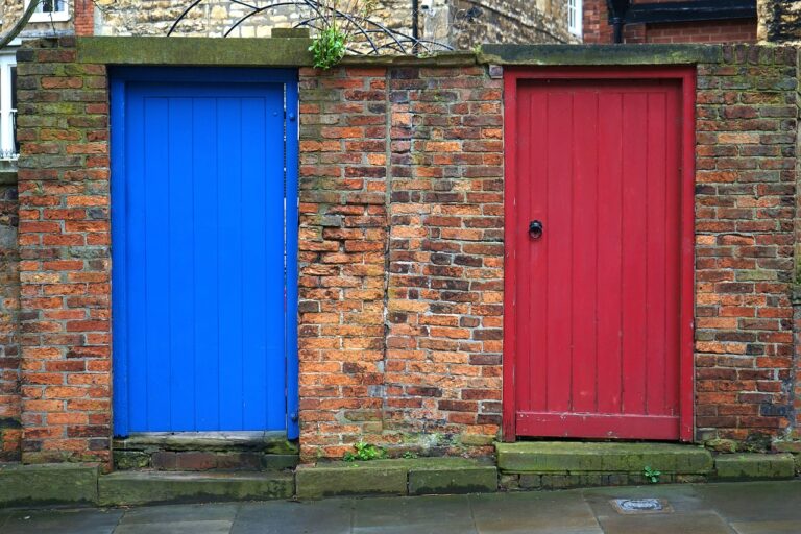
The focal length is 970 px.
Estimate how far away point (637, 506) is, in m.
5.50
